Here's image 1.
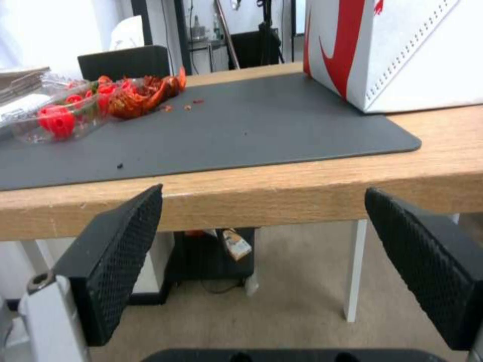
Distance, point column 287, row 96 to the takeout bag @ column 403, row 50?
14.5 cm
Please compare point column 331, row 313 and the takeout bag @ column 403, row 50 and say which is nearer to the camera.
the takeout bag @ column 403, row 50
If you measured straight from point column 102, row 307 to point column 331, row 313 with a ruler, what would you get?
112.8 cm
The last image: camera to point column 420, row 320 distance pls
96.4 cm
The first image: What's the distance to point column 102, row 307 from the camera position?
7.4 cm
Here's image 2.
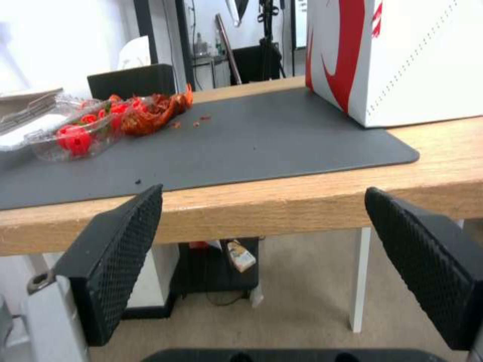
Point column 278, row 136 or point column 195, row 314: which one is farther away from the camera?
point column 195, row 314
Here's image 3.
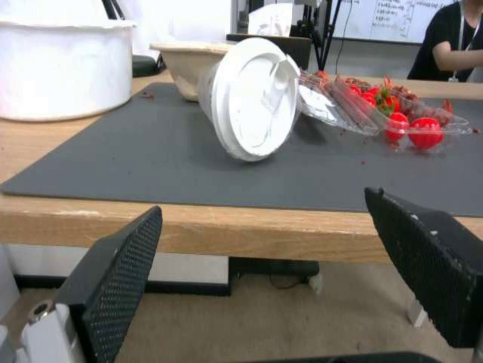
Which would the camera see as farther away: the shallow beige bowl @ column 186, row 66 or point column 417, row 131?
the shallow beige bowl @ column 186, row 66
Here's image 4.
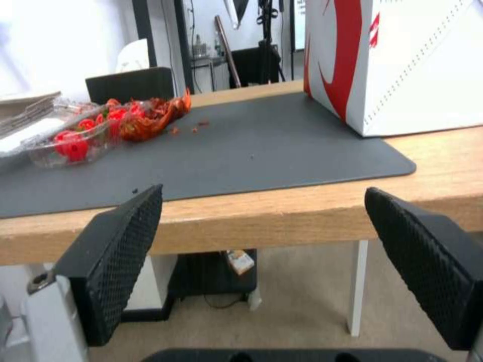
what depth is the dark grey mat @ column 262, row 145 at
26.3 cm
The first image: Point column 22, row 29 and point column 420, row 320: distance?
163.1 cm
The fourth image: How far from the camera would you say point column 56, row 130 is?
35.1 cm
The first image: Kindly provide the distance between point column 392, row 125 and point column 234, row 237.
114.4 cm
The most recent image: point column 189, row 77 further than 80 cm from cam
yes
